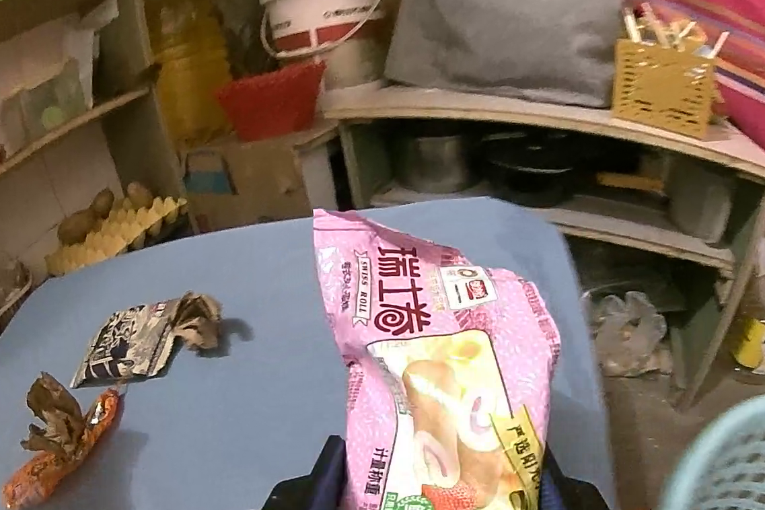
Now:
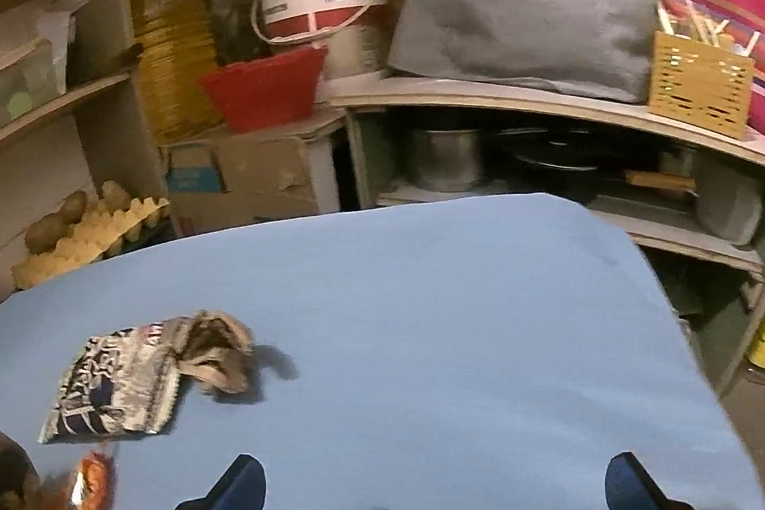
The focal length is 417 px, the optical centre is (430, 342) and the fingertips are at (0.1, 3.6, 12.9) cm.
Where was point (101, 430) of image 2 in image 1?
[116, 374]
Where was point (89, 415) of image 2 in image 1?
[109, 363]
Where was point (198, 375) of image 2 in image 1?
[184, 336]
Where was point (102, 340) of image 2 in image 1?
[122, 314]
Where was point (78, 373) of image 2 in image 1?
[103, 337]
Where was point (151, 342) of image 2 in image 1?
[156, 315]
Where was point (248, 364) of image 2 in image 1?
[220, 330]
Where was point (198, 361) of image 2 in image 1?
[184, 326]
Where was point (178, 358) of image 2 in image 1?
[173, 325]
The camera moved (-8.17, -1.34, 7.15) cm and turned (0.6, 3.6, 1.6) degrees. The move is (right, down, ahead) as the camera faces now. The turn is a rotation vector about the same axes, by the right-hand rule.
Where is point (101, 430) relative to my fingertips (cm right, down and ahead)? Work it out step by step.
Match in image 1: (116, 374)
Lens distortion: too large to triangulate
Depth by eye ≈ 17.5 cm
Right of the camera ≈ -18.4 cm
Down from the camera ≈ 4.9 cm
Offset = (right, down, depth) - fingertips = (-18.4, 4.9, 17.5) - (0.1, 3.6, 12.9) = (-18.5, 1.3, 4.6) cm
Is that point where the fingertips would close? no
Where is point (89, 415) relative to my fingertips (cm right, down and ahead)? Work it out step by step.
Match in image 1: (109, 363)
Lens distortion: too large to triangulate
Depth by eye ≈ 17.3 cm
Right of the camera ≈ -19.2 cm
Down from the camera ≈ 4.1 cm
Offset = (right, down, depth) - fingertips = (-19.2, 4.1, 17.3) - (0.1, 3.6, 12.9) = (-19.3, 0.5, 4.4) cm
Is that point where the fingertips would close? no
